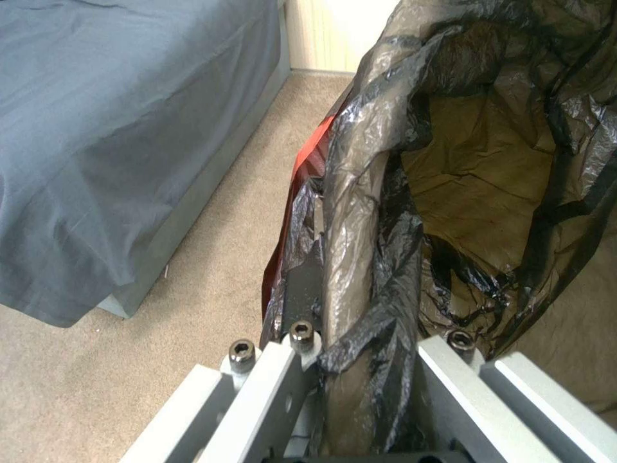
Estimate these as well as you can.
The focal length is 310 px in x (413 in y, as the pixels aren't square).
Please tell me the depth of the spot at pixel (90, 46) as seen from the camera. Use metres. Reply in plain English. The spot at pixel (90, 46) sits 0.496 metres from the camera.
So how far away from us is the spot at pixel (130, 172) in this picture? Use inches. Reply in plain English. The camera sees the spot at pixel (130, 172) at a depth of 17.2 inches.
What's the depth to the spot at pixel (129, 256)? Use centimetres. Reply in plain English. The camera sees the spot at pixel (129, 256) at a depth of 43.4 centimetres.
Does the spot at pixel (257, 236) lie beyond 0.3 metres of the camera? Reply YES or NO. YES
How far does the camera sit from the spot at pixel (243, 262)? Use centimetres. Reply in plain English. Relative to the camera, the spot at pixel (243, 262) sits at a depth of 57.1 centimetres.
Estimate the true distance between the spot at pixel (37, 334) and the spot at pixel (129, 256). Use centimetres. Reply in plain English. Measured in 3D, the distance from the spot at pixel (37, 334) to the spot at pixel (129, 256) is 25.1 centimetres.
